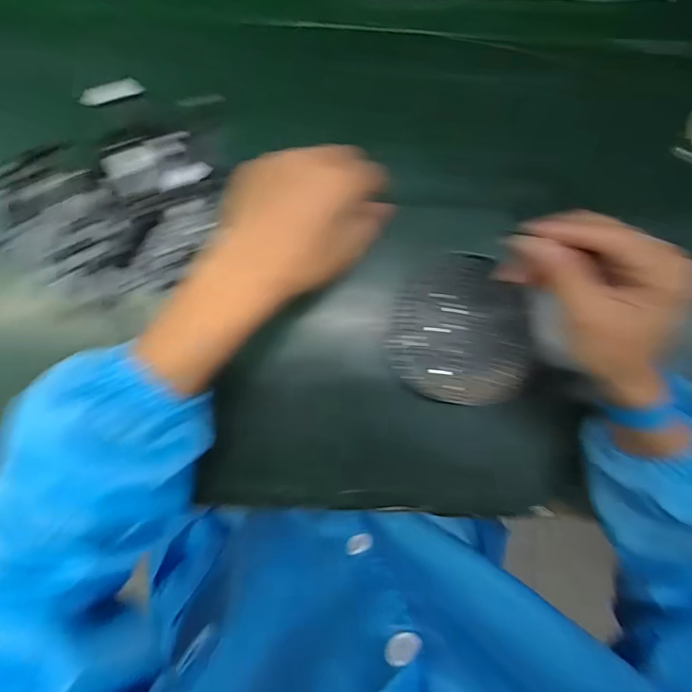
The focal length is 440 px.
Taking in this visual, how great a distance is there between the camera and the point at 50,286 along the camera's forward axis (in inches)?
13.13

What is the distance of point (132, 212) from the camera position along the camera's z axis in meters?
0.34

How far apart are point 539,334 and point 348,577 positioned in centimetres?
23.2

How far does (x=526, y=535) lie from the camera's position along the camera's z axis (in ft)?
1.74

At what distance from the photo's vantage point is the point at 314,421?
355 millimetres

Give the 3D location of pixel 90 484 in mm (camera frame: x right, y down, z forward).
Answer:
(-124, 68, 221)

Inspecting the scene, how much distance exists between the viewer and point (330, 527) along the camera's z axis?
1.325ft

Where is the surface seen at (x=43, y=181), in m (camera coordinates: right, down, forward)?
(-0.228, -0.124, 0.333)

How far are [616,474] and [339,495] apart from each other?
199mm

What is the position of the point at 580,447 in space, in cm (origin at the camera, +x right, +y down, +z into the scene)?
(18.0, 7.7, 34.0)

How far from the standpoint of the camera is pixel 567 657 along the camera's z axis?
0.926ft

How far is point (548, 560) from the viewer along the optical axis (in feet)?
1.67

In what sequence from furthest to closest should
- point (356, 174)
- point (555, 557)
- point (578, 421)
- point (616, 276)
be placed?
point (555, 557), point (578, 421), point (356, 174), point (616, 276)

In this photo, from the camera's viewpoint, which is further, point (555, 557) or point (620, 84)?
point (555, 557)

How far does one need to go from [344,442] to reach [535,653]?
18.2 centimetres

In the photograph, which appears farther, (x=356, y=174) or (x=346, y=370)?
(x=346, y=370)

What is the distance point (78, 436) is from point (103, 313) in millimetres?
157

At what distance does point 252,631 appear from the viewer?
11.44 inches

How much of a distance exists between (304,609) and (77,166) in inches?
14.31

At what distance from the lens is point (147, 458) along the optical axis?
0.23m

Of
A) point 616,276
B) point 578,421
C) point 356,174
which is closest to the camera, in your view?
point 616,276

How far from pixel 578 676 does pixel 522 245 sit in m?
0.26
